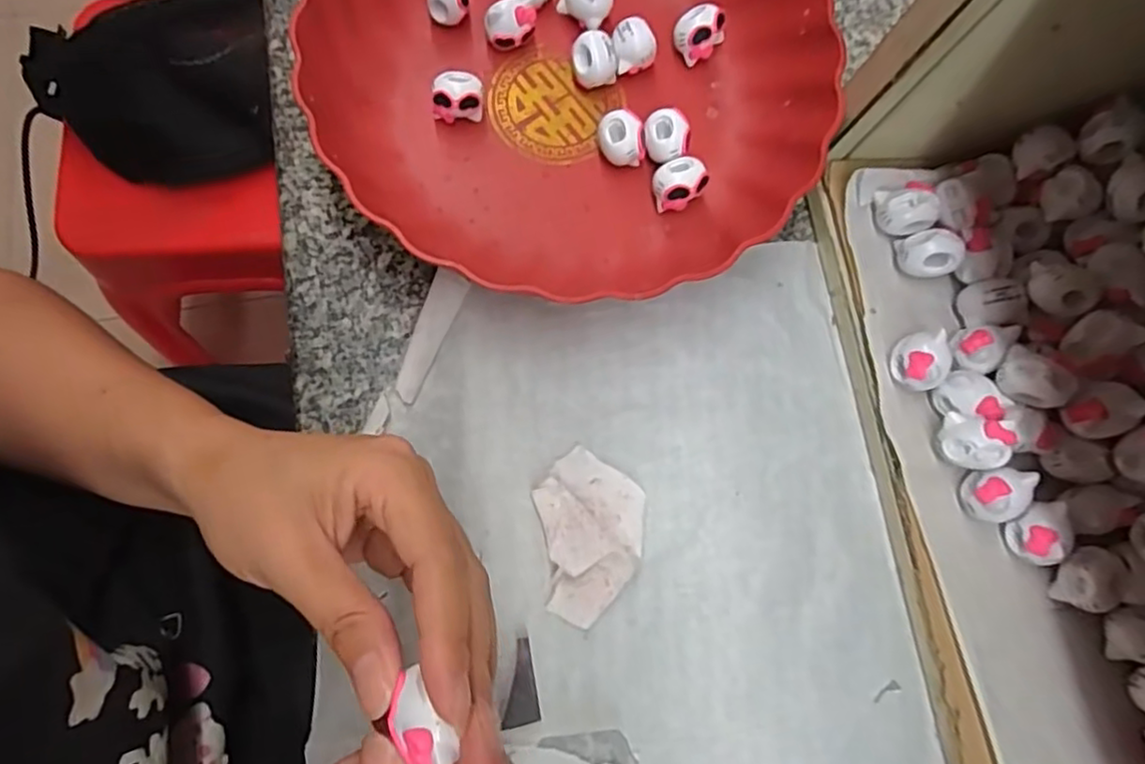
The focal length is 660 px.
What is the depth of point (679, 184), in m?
0.312
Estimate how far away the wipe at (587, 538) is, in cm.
28.3
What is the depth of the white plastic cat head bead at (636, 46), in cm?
34.0
